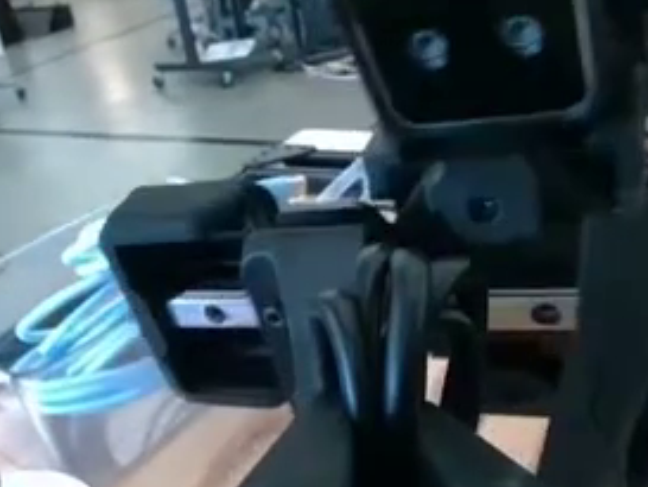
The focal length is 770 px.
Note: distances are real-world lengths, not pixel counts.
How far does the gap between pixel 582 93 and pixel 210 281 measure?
3.80 inches

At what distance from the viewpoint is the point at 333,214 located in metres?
0.175

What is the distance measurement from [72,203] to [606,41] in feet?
10.476

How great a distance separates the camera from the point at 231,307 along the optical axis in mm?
192

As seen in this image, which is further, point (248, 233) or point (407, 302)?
point (248, 233)

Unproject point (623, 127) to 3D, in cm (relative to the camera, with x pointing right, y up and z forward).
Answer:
(6.1, 2.3, 15.9)

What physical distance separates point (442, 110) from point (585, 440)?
7.1 centimetres

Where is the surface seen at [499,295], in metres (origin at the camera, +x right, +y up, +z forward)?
(0.039, -0.012, 0.172)

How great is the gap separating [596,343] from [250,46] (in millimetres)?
4595

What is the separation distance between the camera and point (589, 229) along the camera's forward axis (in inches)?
5.78

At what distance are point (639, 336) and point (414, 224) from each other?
5.9 cm

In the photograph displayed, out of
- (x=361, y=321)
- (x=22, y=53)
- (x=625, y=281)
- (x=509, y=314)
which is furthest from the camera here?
(x=22, y=53)

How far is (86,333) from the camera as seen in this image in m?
0.449

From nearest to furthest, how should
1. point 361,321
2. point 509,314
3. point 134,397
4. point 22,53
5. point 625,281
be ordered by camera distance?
point 361,321 → point 625,281 → point 509,314 → point 134,397 → point 22,53

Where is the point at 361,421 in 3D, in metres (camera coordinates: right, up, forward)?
(0.005, -0.023, 0.097)

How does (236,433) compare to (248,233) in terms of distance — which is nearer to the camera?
(248,233)

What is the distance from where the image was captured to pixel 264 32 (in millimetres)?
4593

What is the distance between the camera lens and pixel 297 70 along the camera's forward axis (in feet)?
14.905

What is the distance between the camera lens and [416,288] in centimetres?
11.1

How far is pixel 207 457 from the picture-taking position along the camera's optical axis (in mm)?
460

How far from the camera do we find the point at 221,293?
191mm

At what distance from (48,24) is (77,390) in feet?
17.431

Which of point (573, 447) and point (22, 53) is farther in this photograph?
point (22, 53)
